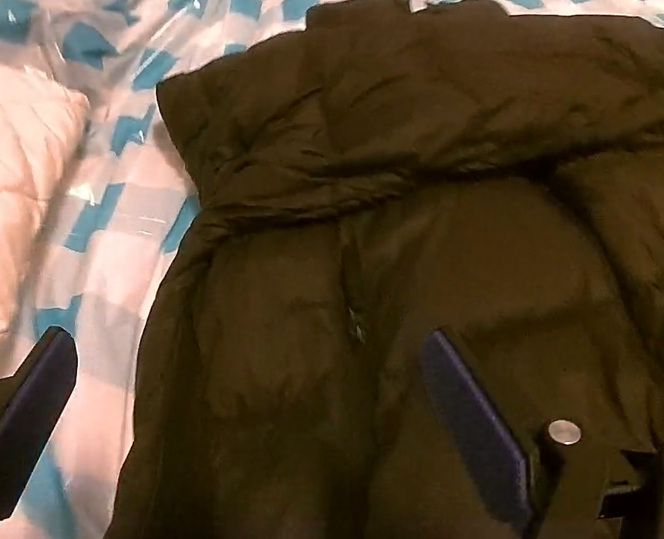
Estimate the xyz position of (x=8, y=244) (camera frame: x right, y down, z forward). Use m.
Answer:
(-0.200, -0.010, 0.249)

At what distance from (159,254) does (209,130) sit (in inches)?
3.82

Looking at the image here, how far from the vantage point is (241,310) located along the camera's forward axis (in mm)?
245

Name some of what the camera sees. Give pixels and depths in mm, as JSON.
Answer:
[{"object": "dark olive puffer jacket", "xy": [466, 195], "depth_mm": 272}]

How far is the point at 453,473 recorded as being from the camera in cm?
17.6

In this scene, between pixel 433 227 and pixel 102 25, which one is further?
pixel 102 25

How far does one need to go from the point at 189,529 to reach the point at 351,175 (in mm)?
205

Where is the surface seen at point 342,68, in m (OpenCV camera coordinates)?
(0.011, -0.143, 0.322)

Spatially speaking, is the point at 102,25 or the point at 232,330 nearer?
the point at 232,330

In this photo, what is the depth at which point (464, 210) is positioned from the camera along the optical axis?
265mm

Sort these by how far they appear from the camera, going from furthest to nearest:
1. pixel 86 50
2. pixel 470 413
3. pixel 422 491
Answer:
1. pixel 86 50
2. pixel 422 491
3. pixel 470 413

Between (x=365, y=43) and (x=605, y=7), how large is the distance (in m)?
0.451

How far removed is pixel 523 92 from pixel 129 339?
30.6 centimetres

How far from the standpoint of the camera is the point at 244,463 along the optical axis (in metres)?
0.198

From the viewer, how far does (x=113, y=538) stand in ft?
0.541

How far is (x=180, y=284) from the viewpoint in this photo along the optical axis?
261mm

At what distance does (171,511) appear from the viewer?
0.176 m

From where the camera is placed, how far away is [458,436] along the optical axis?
92 millimetres
